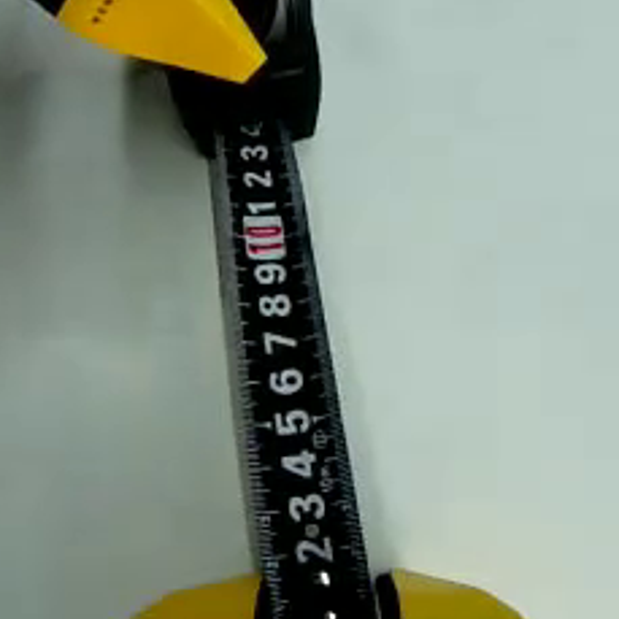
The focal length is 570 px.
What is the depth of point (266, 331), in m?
0.14
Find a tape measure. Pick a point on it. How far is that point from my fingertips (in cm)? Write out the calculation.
Where the fingertips would meet: at (350, 568), depth ≈ 12.5 cm
Tape measure: at (304, 509), depth ≈ 11.9 cm
Forward = object depth − fingertip depth = 11.9 − 12.5 = -0.6 cm
Right of the fingertips ≈ -1.0 cm
Down from the fingertips ≈ -1.8 cm
Distance = √(forward² + right² + down²) = √((-0.6)² + (-1.0)² + (-1.8)²) = 2.1 cm
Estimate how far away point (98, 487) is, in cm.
13.7
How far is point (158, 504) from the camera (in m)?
0.14
